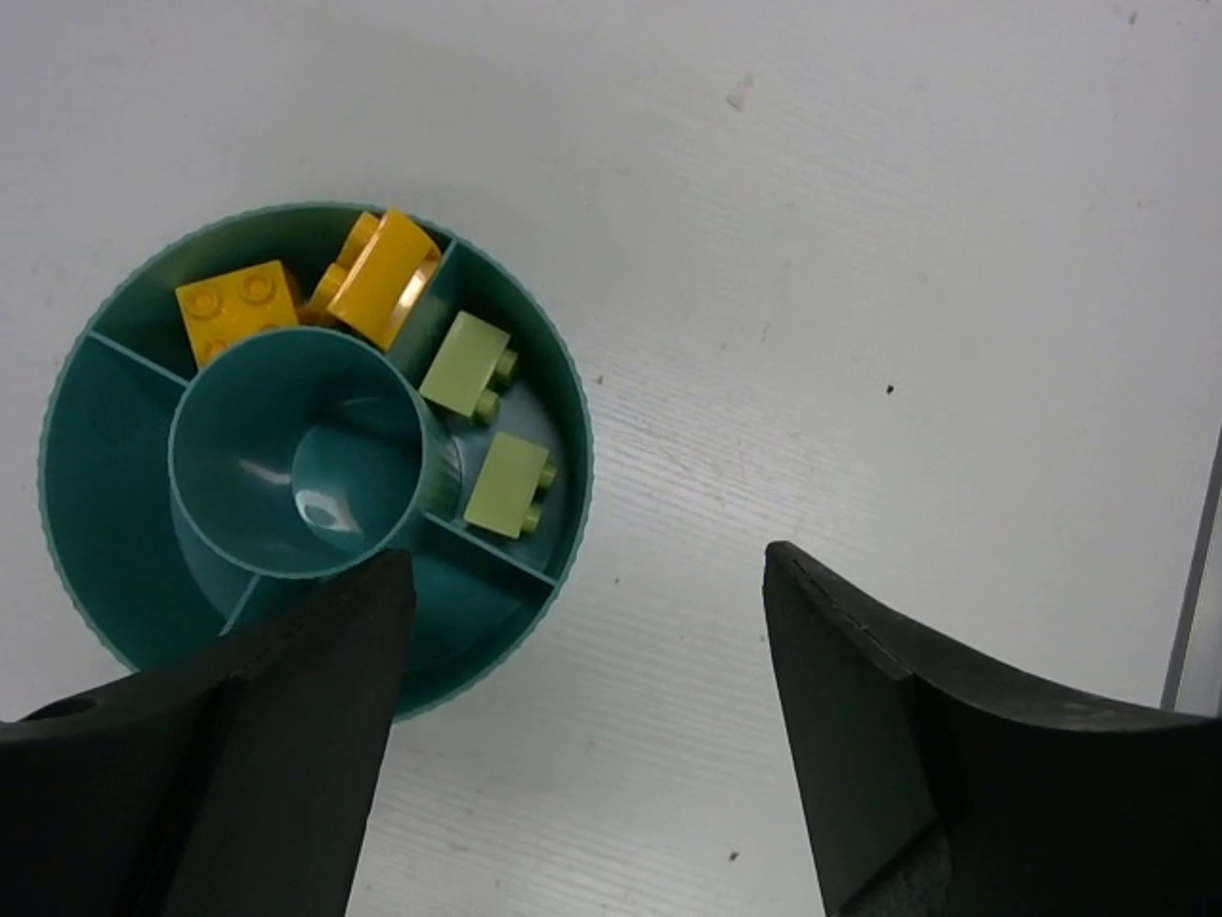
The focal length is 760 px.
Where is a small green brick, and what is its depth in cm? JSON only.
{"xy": [516, 469], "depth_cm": 25.1}
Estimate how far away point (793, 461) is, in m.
0.325
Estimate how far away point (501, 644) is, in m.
0.225
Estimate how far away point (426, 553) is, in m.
0.270
